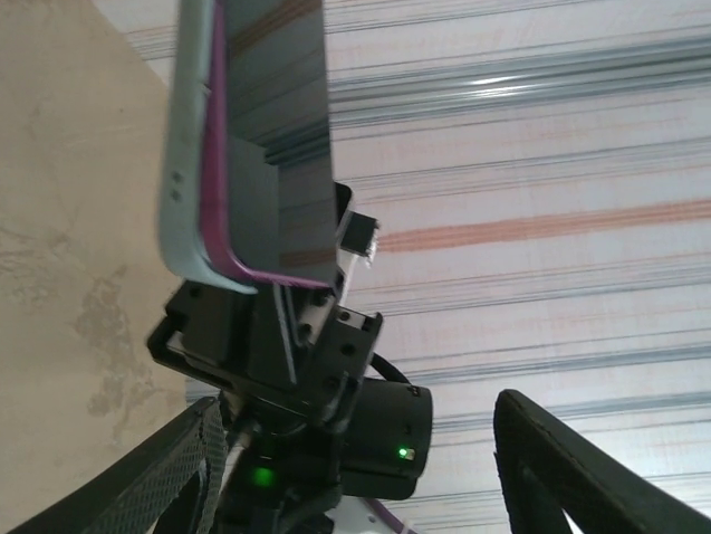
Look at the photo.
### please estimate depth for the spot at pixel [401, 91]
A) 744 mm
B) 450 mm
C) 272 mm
A)

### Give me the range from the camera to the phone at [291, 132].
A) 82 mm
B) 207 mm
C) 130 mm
C)

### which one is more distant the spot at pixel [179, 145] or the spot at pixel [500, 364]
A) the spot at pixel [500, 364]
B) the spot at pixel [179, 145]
A)

